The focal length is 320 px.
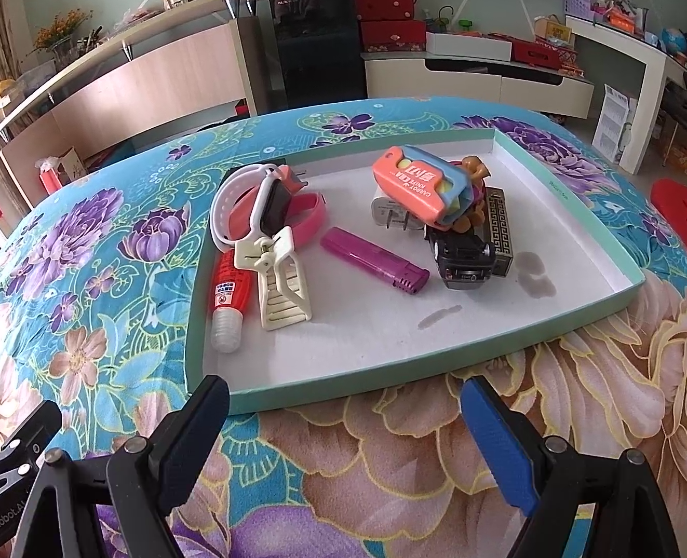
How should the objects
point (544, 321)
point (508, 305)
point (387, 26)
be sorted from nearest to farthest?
point (544, 321), point (508, 305), point (387, 26)

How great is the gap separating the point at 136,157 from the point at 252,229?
444 mm

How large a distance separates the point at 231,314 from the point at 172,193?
0.779 ft

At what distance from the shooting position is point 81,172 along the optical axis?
43.19 inches

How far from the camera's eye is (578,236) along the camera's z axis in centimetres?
21.1

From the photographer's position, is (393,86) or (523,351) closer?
(523,351)

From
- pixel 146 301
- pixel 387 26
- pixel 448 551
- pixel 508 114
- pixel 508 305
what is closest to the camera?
pixel 448 551

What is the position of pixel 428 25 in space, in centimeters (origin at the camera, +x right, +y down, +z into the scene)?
(41.9, -127.0, 117.4)

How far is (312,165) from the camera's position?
0.989ft

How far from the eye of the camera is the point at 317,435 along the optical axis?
0.148 meters

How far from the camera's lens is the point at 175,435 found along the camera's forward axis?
2.77 inches

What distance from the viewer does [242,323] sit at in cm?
19.8

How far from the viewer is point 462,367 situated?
0.161 metres

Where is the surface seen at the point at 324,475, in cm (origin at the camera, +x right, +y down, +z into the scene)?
(-0.9, 9.5, 13.3)

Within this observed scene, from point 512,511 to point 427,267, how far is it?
0.159m

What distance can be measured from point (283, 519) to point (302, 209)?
22.2 cm

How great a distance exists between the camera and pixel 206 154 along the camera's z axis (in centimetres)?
37.9

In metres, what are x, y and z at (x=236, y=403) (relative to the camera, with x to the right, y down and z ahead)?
(-0.054, 0.062, 0.145)

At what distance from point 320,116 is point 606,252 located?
1.268 ft

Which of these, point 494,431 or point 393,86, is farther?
point 393,86

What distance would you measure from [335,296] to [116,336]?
177mm

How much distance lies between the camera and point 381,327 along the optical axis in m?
0.185

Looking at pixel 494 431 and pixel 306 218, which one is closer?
pixel 494 431
